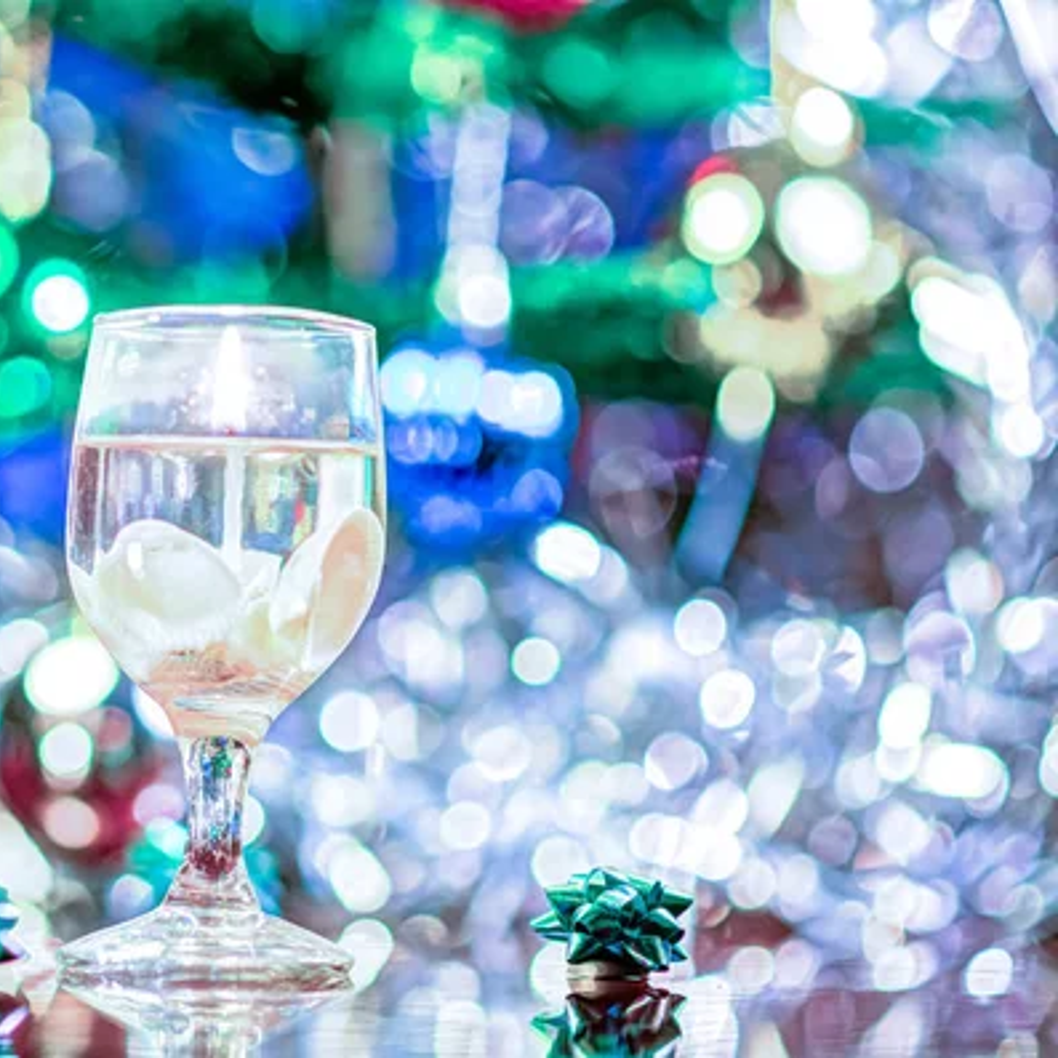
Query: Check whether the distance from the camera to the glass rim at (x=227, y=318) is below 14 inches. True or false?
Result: false
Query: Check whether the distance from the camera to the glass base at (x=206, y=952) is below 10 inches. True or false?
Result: false
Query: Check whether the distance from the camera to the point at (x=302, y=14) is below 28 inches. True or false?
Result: false
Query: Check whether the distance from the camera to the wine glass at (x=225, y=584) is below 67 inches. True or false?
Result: true
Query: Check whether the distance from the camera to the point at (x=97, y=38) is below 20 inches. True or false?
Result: false
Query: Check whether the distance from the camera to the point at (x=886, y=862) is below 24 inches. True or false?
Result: false
